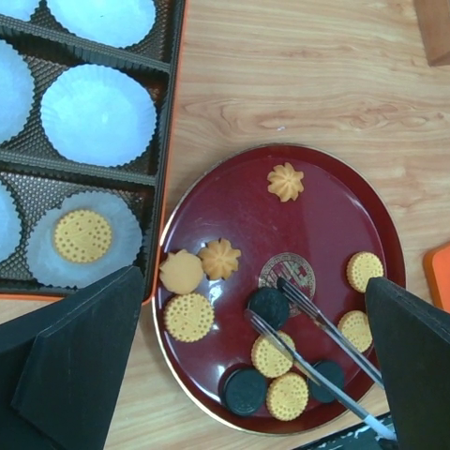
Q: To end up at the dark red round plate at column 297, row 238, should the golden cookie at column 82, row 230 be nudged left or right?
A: right
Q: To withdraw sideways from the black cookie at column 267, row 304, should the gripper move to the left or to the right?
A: left
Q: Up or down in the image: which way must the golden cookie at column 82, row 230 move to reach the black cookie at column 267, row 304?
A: down
